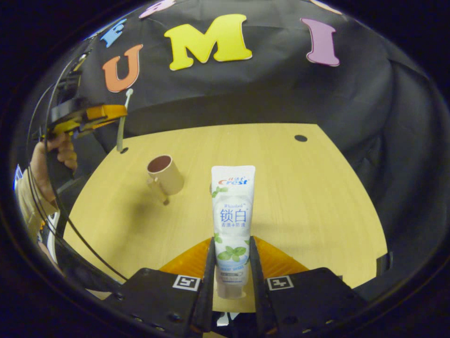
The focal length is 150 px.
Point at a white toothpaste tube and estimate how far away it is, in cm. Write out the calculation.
Pixel: (233, 206)
Opposite edges: (213, 231), (250, 232)
Span in the image = sqrt((250 - 213)**2 + (232 - 231)**2) = 37 px
Real span ~ 3.0 cm
Distance from the camera = focal length * real span / span in the image = 150 * 3.0 / 37 = 12.2 cm
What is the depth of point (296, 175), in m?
0.43
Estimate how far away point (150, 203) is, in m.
0.39
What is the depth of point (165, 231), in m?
0.33
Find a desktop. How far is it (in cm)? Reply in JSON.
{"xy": [309, 196], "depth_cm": 37.1}
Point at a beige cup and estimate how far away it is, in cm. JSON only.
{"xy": [165, 174], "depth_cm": 36.2}
